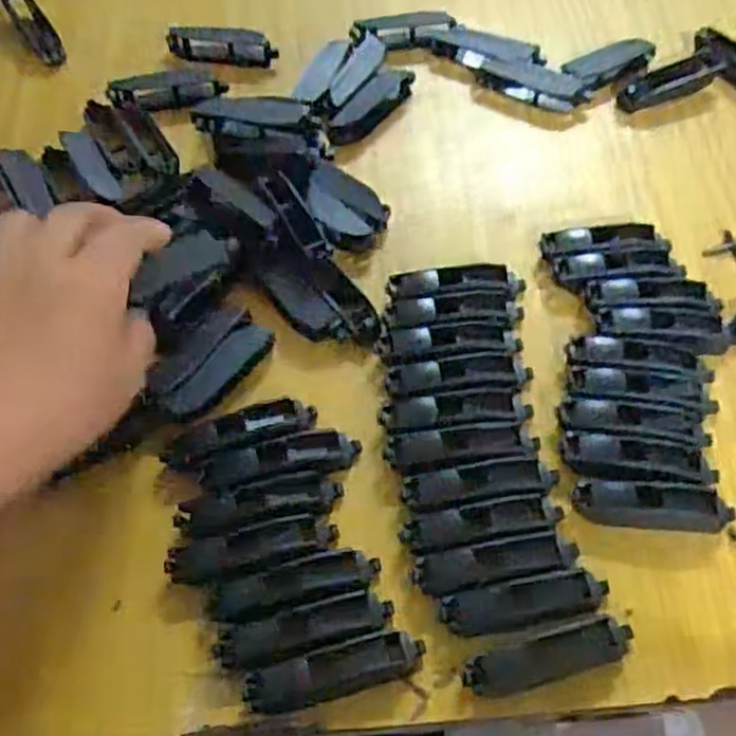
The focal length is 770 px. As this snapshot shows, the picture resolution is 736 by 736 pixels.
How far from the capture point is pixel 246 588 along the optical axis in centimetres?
33.1

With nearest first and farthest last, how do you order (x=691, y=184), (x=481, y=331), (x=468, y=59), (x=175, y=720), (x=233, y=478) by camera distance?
(x=175, y=720)
(x=233, y=478)
(x=481, y=331)
(x=691, y=184)
(x=468, y=59)

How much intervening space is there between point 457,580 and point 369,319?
0.143 m

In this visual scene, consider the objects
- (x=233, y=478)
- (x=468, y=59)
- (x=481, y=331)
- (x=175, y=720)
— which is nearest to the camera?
(x=175, y=720)

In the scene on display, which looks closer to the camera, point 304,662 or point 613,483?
point 304,662

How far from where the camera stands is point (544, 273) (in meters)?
0.431

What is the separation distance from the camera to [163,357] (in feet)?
1.240

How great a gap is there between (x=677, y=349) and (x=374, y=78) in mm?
262

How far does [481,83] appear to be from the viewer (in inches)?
20.10

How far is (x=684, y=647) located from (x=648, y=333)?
15.4 centimetres

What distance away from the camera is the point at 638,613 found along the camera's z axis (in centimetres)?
33.7

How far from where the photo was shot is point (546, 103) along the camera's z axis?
0.502 meters

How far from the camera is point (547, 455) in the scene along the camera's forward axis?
371 mm

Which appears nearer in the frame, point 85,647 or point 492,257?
point 85,647

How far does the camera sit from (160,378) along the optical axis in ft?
1.229

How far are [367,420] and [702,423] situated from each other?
16.6 centimetres

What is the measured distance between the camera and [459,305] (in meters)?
0.407

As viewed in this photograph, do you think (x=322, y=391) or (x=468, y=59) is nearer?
(x=322, y=391)

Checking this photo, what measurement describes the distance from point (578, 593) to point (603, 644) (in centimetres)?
2.3

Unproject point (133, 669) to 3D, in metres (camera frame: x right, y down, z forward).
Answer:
(-0.100, 0.129, 0.328)

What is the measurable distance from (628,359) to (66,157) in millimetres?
347

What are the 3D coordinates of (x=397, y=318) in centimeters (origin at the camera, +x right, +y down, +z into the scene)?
(1.5, -2.6, 40.5)

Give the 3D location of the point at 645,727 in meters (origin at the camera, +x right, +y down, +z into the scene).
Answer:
(0.166, 0.215, 0.459)
